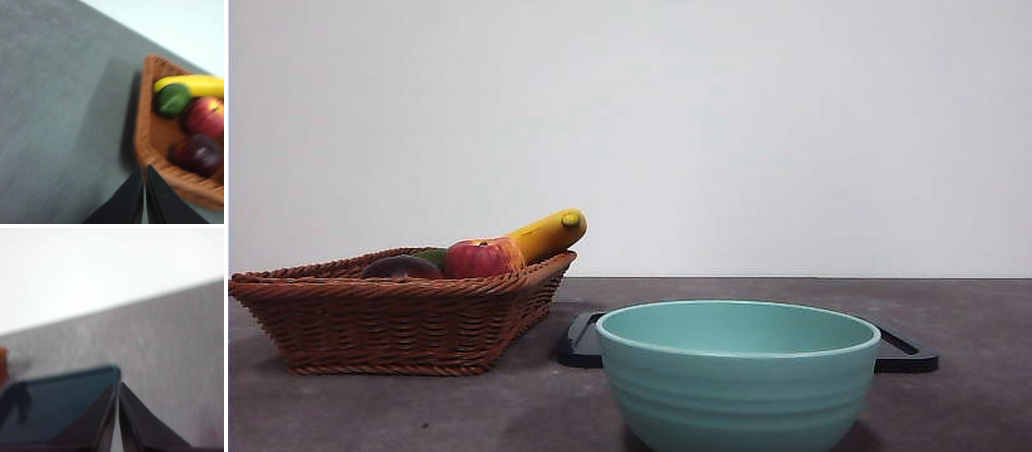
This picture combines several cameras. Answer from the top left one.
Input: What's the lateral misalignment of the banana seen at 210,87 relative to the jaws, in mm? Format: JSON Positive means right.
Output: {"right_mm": 124}
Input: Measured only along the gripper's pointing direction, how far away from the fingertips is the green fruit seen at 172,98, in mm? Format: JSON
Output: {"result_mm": 248}
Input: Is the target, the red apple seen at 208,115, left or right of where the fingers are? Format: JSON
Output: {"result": "right"}
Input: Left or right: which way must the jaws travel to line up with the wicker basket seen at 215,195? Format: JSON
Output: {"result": "right"}
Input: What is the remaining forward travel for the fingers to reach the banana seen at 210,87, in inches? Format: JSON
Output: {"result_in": 12.5}
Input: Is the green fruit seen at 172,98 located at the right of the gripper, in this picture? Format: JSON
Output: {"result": true}
